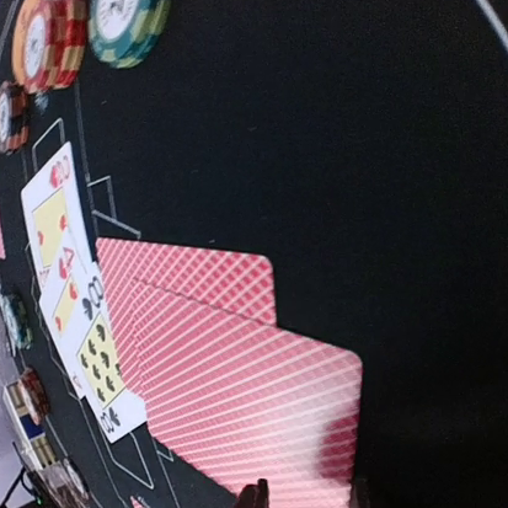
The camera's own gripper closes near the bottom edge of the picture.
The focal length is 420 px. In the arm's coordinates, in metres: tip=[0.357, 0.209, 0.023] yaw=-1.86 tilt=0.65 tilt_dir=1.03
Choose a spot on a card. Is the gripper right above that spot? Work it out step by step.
Card: pixel (254, 400)
Where the gripper would land: (311, 501)
Gap right in the image ≈ -0.025 m
Gap up in the image ≈ 0.017 m
Image right, in the arm's axes = (cos(yaw), sin(yaw)) = (cos(-1.86), sin(-1.86)) = (-0.285, -0.958)
Image up, in the arm's axes = (-sin(yaw), cos(yaw)) = (0.958, -0.285)
Move = gap right · image right + gap up · image up = -0.025 · (-0.285, -0.958) + 0.017 · (0.958, -0.285) = (0.023, 0.019) m
New position = tip + move = (0.357, 0.209) + (0.023, 0.019) = (0.380, 0.228) m
Length of the move = √(0.023² + 0.019²) = 0.030 m
Lined up (within 0.02 m)? 0.030 ≥ 0.02, so no
